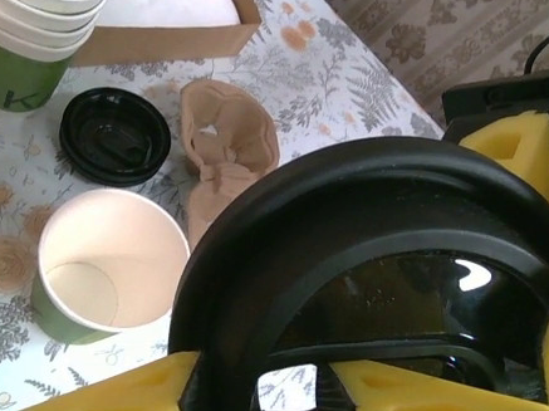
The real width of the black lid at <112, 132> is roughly 9 cm.
